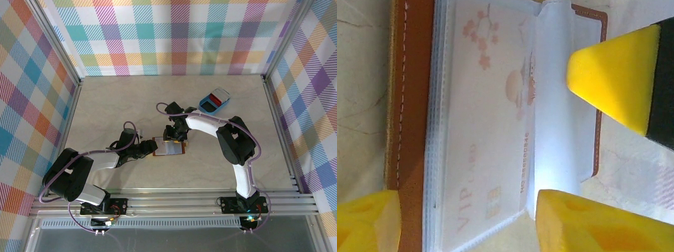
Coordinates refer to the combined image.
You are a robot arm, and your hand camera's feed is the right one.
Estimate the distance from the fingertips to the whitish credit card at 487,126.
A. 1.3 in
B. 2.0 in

A

